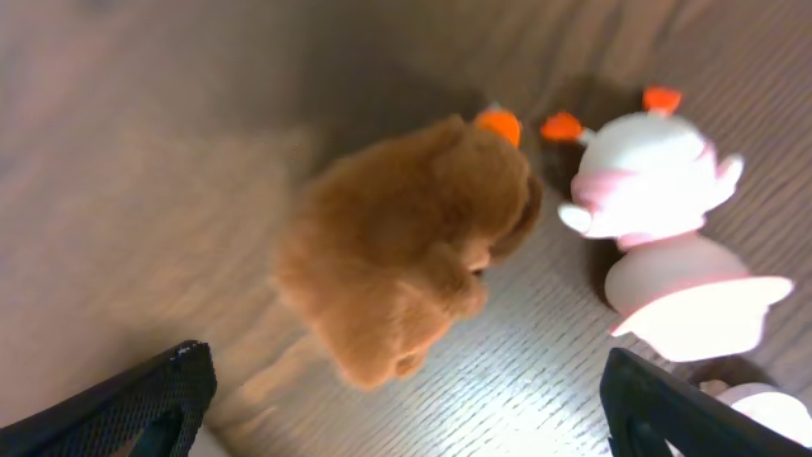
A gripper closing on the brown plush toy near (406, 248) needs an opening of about 0.103m.
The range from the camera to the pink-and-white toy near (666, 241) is 0.167m.
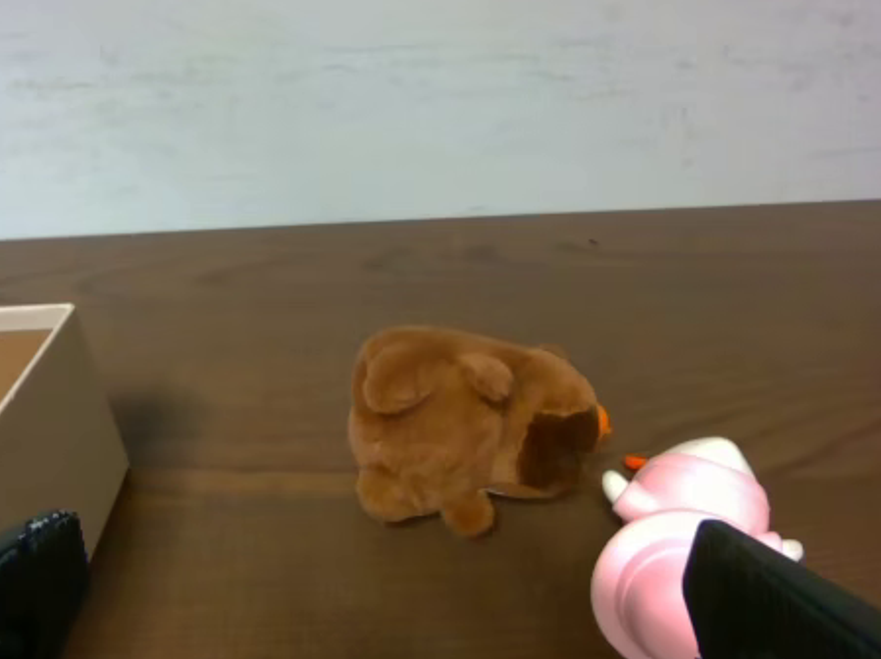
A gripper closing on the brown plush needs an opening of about 0.113m.
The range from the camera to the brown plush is 0.274m.
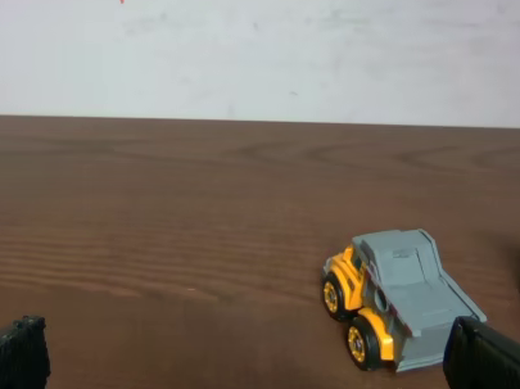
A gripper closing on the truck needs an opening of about 0.077m.
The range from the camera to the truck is 0.241m.
